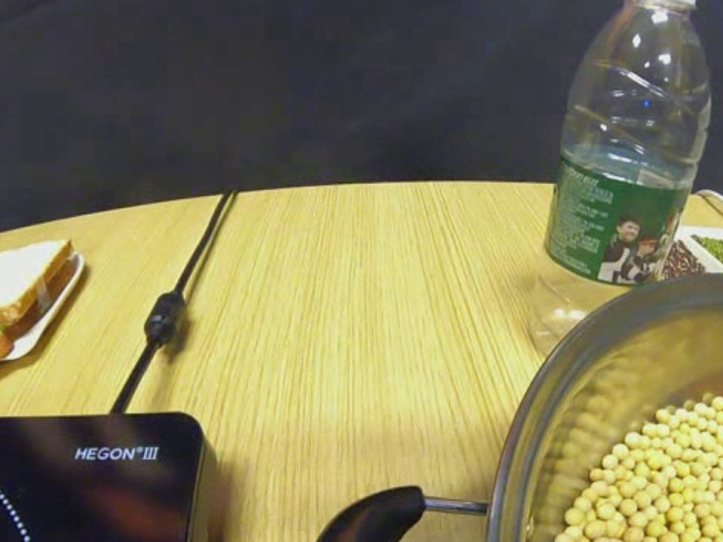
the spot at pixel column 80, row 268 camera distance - 33.1 centimetres
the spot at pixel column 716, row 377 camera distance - 17.0 centimetres
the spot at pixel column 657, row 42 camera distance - 15.8 centimetres
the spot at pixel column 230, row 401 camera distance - 21.7 centimetres
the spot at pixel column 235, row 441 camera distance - 19.6 centimetres
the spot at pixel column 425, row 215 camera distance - 38.0 centimetres
